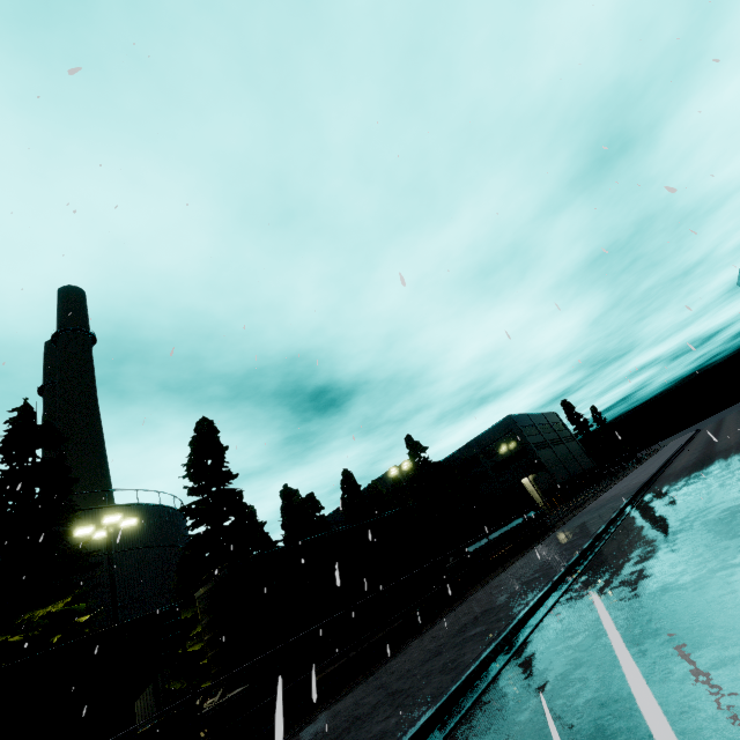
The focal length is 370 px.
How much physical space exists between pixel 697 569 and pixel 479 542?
1570 centimetres

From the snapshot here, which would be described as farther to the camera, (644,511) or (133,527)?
(133,527)

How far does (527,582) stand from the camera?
1412 cm

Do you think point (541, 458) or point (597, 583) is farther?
point (541, 458)

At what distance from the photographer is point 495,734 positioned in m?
5.81

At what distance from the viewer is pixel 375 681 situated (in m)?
11.2

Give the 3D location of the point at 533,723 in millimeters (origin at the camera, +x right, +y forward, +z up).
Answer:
(2477, 5602, -5348)

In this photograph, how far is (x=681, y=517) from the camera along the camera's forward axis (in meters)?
13.3

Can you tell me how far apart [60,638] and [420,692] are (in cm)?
1893

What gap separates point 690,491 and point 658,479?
1341 cm

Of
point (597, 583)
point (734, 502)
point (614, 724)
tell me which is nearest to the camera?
point (614, 724)

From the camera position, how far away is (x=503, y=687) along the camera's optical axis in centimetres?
726

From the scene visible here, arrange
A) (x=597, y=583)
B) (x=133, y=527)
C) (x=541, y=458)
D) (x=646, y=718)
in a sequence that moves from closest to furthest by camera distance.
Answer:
1. (x=646, y=718)
2. (x=597, y=583)
3. (x=133, y=527)
4. (x=541, y=458)

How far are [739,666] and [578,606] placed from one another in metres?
5.65

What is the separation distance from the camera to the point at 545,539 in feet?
85.5

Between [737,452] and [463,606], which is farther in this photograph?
[737,452]

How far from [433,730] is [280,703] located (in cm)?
795

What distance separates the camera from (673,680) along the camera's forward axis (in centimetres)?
496

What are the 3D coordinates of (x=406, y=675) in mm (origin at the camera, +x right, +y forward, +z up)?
(998, 10141, -8382)

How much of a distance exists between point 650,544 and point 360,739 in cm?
1046

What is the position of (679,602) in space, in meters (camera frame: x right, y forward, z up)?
(5.87, 7.03, -4.43)

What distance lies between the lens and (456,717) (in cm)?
684

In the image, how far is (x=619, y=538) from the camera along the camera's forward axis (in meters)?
15.1
